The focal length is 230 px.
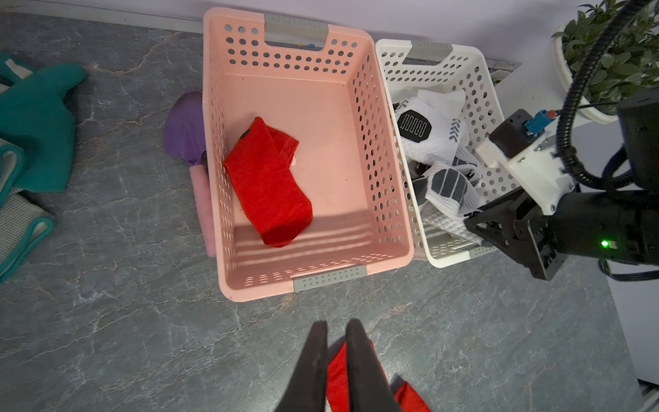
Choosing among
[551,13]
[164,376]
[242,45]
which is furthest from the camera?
[551,13]

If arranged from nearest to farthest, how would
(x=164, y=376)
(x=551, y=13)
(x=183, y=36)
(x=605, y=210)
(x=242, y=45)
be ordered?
1. (x=605, y=210)
2. (x=164, y=376)
3. (x=242, y=45)
4. (x=183, y=36)
5. (x=551, y=13)

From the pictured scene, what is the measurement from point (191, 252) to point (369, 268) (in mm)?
212

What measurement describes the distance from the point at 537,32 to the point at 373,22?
1.232ft

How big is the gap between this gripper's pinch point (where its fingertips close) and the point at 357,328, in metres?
0.014

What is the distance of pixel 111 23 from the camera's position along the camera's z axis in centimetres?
29.8

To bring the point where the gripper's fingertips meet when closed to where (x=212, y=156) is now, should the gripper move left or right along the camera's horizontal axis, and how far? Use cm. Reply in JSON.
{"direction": "left", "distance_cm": 11.7}

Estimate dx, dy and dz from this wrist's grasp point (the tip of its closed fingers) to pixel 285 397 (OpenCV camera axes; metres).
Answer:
(-0.012, -0.004, -0.036)

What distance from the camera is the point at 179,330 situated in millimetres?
260

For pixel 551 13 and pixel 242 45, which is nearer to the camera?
pixel 242 45

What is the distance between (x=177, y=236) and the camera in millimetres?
277

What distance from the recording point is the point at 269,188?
29.5 centimetres

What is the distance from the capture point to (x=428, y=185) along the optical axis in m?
0.311

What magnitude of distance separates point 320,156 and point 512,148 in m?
0.228

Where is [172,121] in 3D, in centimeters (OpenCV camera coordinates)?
(-19.9, -9.6, 28.8)

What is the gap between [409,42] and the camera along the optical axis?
13.12 inches

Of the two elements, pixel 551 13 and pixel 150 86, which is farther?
pixel 551 13

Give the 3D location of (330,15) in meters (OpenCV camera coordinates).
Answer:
(-0.002, -0.289, 0.380)

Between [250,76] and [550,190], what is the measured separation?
37.6 cm

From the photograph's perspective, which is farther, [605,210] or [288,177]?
[288,177]

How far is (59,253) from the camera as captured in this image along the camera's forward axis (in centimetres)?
24.2

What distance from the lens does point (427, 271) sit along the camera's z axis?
36.7cm

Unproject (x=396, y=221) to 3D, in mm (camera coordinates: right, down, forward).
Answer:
(81, 22, 291)

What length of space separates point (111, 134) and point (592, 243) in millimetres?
489

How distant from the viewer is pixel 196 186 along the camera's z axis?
0.270 m

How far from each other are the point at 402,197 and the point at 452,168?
0.101 m

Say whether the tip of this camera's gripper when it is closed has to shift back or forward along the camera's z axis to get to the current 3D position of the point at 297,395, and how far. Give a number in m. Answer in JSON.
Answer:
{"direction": "back", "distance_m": 0.036}
